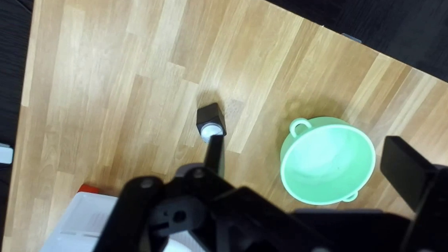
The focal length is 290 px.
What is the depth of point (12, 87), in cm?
117.8
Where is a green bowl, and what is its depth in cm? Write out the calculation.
Position in the image: (327, 149)
Opposite edges: (280, 160), (375, 160)
Apparent size = 375 - 280 = 95 px
Real size ~ 15.5 cm
Depth = focal length * real size / apparent size = 290 * 15.5 / 95 = 47.3 cm
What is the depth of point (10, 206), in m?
0.505
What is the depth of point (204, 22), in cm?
41.4
